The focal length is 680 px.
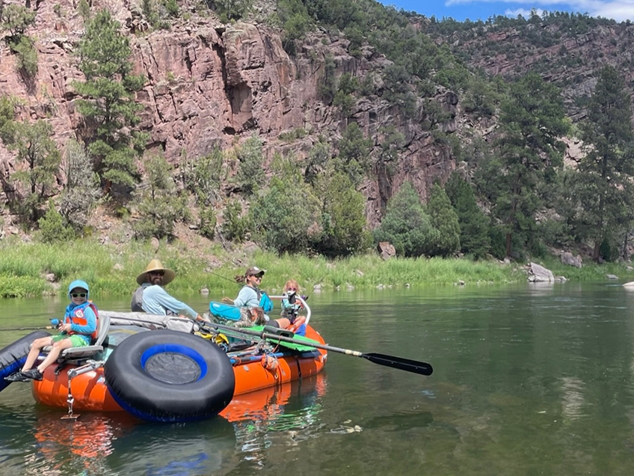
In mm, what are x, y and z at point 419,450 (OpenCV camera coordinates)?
(1051, 2166, 6931)

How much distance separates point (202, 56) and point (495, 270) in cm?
2608

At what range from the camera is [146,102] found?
47.5 meters

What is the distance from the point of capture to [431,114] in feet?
204

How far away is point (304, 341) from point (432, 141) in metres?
52.4

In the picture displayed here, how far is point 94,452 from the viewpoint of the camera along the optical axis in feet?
22.6

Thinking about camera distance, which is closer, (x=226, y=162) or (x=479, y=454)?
(x=479, y=454)

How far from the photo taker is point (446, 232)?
4861 cm

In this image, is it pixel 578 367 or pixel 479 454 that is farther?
pixel 578 367

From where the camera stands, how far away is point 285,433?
7616mm

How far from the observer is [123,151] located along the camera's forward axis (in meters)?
42.3

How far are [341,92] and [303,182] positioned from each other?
48.3ft

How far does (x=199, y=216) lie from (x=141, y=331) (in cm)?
3418

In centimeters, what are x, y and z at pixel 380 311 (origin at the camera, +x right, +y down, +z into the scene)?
(199, 232, 2141)

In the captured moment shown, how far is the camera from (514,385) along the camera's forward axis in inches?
398

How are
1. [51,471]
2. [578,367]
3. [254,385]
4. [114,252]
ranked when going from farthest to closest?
[114,252]
[578,367]
[254,385]
[51,471]

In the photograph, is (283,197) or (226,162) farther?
(226,162)

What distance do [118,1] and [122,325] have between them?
46365 millimetres

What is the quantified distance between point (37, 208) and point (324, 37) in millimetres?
32423

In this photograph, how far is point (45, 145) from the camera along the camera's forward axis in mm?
37889

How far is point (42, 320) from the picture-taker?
17195 millimetres

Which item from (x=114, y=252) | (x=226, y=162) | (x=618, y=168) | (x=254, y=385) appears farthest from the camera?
(x=618, y=168)

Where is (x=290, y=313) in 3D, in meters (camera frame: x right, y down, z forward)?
(-0.47, 1.34, 12.12)
